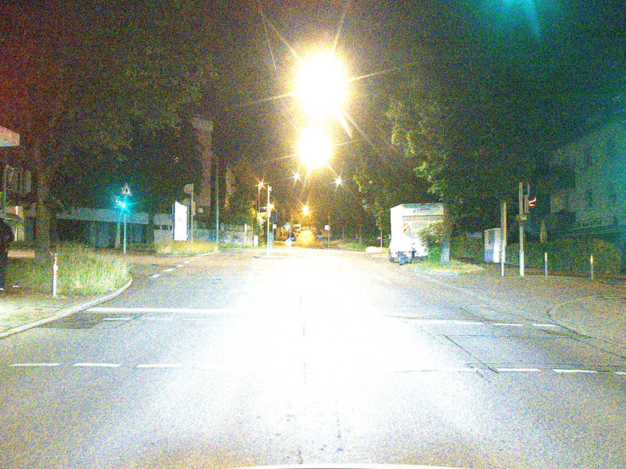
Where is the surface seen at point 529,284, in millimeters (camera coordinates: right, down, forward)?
(6751, 1493, 19603)

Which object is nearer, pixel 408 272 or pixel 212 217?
pixel 408 272

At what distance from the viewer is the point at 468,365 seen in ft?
24.8

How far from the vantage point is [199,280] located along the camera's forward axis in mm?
20550

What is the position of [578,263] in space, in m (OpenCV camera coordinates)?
(11.58, 1.19, 27.37)

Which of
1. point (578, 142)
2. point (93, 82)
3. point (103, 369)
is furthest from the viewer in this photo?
point (578, 142)

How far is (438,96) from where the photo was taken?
2534cm

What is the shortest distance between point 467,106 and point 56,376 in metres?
21.3

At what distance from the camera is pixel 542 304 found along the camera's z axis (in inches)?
566

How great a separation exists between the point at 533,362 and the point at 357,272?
19.1 meters

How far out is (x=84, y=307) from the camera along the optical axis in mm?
12524

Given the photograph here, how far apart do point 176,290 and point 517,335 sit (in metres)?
9.66

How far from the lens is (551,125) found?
91.2 ft

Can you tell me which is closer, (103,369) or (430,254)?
(103,369)

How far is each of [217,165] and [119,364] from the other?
205 feet

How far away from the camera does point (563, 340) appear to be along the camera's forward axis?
9664 mm

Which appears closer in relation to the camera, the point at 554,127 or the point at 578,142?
the point at 554,127

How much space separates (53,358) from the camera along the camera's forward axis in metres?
7.84

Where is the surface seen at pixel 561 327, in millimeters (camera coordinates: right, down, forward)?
(4372, 1556, 11062)

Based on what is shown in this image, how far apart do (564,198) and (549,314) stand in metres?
36.5

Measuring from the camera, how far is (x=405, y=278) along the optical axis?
23.5 m

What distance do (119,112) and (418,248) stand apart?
16789 mm

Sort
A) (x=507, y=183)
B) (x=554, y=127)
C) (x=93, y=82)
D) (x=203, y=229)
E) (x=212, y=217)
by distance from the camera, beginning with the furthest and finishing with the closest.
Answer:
(x=212, y=217)
(x=203, y=229)
(x=554, y=127)
(x=507, y=183)
(x=93, y=82)
